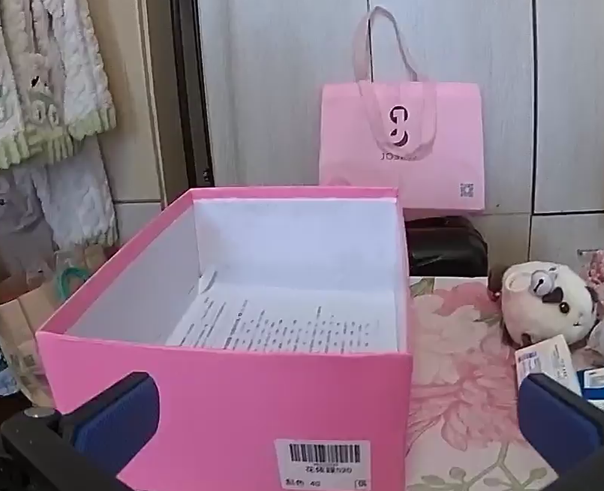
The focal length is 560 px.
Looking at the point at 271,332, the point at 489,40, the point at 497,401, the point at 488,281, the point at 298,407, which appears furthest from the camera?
the point at 489,40

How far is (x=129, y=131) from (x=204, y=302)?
0.893 metres

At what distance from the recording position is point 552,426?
108mm

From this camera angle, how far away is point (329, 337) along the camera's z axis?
47.7 centimetres

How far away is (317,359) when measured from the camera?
260 mm

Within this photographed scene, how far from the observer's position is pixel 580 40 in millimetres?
1042

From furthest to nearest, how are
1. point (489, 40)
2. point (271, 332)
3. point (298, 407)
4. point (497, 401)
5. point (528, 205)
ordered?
point (528, 205), point (489, 40), point (271, 332), point (497, 401), point (298, 407)

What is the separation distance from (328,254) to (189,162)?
3.016 ft

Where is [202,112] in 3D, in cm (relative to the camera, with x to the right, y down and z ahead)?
(-22.4, -29.9, 122.5)

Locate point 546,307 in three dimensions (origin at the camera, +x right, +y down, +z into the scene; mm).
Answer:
(191, 48, 408)

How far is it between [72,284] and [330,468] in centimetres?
103.8

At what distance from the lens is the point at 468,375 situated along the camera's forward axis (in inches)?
16.39

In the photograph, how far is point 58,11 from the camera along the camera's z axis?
1.058m

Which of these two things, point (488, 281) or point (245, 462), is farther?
point (488, 281)

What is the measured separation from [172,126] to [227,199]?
0.896m

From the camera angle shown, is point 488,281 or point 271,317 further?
point 488,281

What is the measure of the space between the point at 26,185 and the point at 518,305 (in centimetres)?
126.0

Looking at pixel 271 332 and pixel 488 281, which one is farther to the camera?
pixel 488 281

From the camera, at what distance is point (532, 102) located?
1.103 m

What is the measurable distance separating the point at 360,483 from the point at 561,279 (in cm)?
24.3

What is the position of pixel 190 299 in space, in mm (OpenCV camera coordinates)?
(-109, 52, 537)

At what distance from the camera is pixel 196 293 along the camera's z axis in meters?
0.555

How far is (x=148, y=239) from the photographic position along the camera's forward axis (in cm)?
44.2
